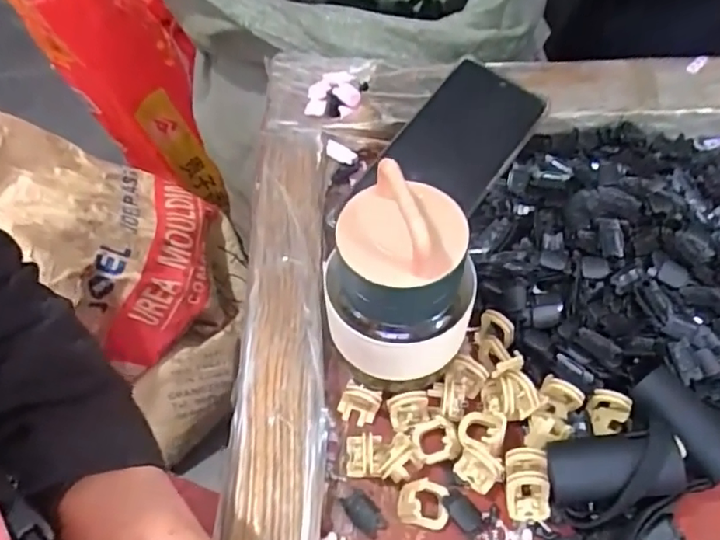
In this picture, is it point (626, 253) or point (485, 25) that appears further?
point (485, 25)

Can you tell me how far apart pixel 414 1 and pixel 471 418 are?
0.597 metres

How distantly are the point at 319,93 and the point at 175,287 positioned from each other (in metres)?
0.466

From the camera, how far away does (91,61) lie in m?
0.757

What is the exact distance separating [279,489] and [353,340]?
8.5cm

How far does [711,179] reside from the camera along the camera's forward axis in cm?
39.0

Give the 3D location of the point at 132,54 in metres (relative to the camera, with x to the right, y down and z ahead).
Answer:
(-0.299, -0.284, 0.790)

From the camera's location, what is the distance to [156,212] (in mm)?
833

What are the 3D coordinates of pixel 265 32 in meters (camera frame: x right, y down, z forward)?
(-0.085, -0.214, 0.530)

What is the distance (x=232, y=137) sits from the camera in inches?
26.72

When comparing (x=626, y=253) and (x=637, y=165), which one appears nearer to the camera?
(x=626, y=253)

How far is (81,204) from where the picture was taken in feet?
2.452

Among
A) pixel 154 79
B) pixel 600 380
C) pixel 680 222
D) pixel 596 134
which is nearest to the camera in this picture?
pixel 600 380

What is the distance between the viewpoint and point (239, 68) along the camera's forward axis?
65.2 cm

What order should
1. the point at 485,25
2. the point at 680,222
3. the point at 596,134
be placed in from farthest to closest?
1. the point at 485,25
2. the point at 596,134
3. the point at 680,222

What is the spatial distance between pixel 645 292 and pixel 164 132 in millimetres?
754

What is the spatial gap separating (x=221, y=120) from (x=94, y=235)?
23.9 cm

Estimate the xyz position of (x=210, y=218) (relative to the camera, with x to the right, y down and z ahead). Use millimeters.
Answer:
(-224, -77, 893)

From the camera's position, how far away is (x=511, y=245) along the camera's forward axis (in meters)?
0.360

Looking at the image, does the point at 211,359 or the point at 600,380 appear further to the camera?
the point at 211,359

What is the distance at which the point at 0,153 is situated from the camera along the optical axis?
0.712m

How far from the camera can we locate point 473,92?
1.329 ft

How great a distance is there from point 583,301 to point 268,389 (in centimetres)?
18.7
